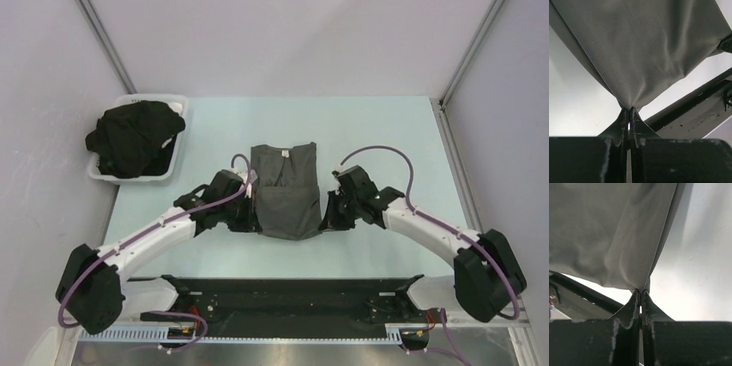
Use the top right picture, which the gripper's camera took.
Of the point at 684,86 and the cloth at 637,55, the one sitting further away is the point at 684,86.
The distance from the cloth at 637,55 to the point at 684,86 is 0.162 meters.
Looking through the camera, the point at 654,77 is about 0.187 meters away.
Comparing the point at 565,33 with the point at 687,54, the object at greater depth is the point at 687,54.
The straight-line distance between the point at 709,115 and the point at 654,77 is 0.285 meters.
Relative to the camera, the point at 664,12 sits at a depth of 0.209 meters.
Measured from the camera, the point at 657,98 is 0.290 meters away.
